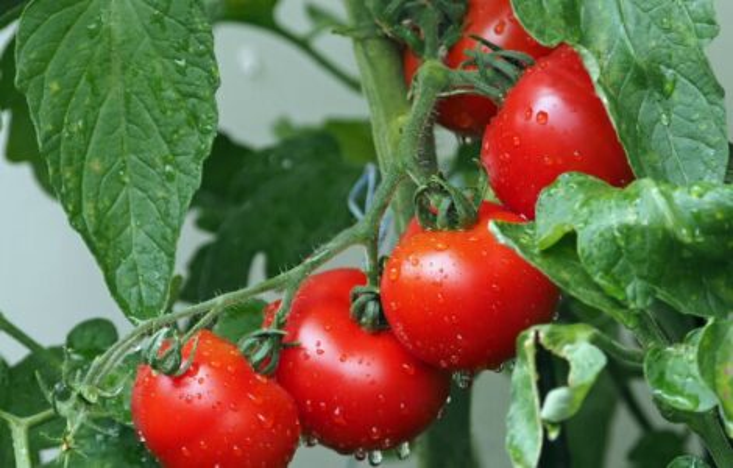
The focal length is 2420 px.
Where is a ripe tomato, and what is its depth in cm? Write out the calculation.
Pixel: (353, 373)
Edges: (295, 297), (406, 440)
Size in pixels = √((406 - 295)² + (440 - 297)²) = 181 px
Physical size ≈ 6.1 cm
Distance from the camera = focal length · physical size / size in pixels = 2420 · 6.1 / 181 = 81.6 cm
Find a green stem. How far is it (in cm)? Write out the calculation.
Pixel: (265, 286)
Edges: (84, 379), (403, 177)
Size in pixels = √((403 - 84)² + (379 - 177)²) = 378 px
Physical size ≈ 12.6 cm
Distance from the camera = focal length · physical size / size in pixels = 2420 · 12.6 / 378 = 80.7 cm
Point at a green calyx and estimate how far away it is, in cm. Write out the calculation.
Pixel: (445, 206)
Edges: (415, 197), (476, 217)
Size in pixels = √((476 - 415)² + (217 - 197)²) = 64 px
Physical size ≈ 2.1 cm
Distance from the camera = focal length · physical size / size in pixels = 2420 · 2.1 / 64 = 79.4 cm
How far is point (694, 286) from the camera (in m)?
0.729
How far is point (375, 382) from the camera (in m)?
0.802
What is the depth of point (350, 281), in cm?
83.2
